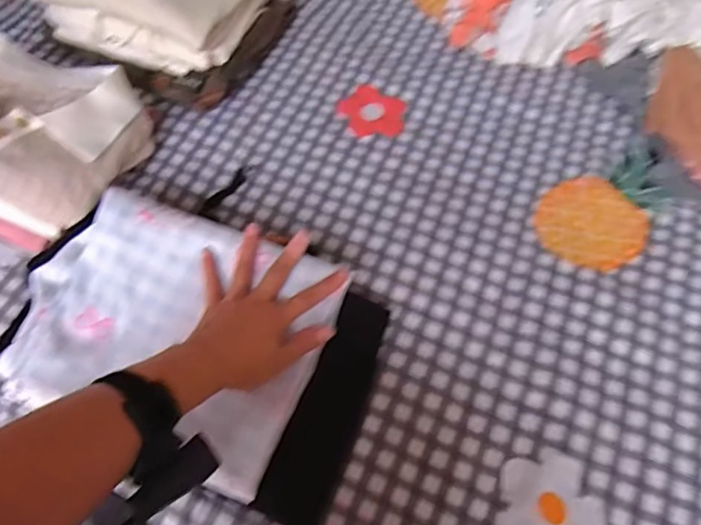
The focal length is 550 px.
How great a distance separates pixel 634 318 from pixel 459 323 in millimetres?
182

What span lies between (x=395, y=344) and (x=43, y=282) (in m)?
0.354

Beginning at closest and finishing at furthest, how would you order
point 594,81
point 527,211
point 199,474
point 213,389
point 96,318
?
point 199,474 < point 213,389 < point 96,318 < point 527,211 < point 594,81

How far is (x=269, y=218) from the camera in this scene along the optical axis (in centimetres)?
63.8

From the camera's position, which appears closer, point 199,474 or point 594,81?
point 199,474

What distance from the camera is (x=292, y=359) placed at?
491mm

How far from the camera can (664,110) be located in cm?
72.2

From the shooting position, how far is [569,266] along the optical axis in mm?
628

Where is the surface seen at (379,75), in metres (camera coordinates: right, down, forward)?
(0.037, -0.255, 0.768)

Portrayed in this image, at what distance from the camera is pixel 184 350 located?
436 millimetres

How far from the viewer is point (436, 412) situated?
534mm

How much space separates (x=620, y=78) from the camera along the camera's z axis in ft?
2.594

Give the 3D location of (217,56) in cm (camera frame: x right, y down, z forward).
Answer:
(-17.2, -26.4, 70.5)

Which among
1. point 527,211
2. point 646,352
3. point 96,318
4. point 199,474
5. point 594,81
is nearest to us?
point 199,474

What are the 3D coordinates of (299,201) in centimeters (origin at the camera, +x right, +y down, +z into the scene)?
(-6.2, -7.1, 65.4)

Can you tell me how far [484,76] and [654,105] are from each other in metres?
0.210

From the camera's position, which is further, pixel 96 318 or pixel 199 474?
pixel 96 318

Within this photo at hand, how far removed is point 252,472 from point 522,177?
46.8 centimetres

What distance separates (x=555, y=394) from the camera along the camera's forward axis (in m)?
0.543

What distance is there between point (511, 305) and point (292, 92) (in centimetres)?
40.4

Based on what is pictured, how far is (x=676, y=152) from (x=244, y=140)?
0.533m

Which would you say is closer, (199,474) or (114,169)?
(199,474)

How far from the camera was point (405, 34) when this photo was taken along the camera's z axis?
820 mm
